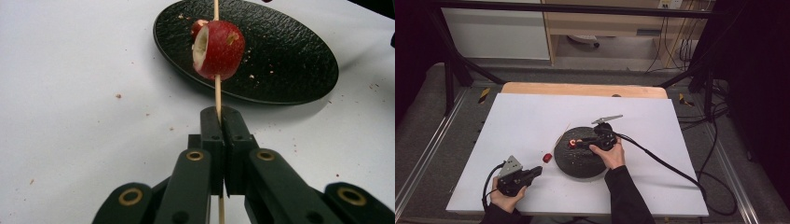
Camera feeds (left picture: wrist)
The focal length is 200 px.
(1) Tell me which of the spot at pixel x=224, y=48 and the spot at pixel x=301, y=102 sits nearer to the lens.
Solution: spot at pixel x=224, y=48
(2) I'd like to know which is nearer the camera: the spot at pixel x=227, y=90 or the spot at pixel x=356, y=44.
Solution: spot at pixel x=227, y=90
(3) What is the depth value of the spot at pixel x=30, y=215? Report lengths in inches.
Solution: 4.4
